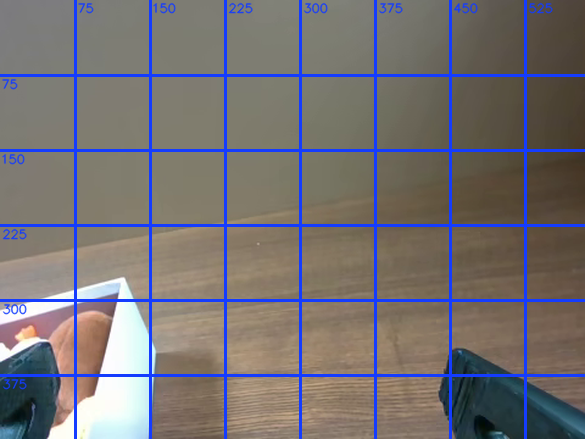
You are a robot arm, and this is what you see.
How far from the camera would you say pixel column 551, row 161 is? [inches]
24.6 inches

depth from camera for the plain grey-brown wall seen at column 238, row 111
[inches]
22.1 inches

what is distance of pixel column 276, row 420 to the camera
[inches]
11.7 inches

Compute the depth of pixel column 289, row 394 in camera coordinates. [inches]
12.5 inches

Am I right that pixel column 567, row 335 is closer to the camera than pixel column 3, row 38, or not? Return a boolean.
True

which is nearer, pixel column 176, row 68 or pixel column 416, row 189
Pixel column 176, row 68

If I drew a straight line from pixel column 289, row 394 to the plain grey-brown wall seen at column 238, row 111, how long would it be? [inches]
15.3 inches

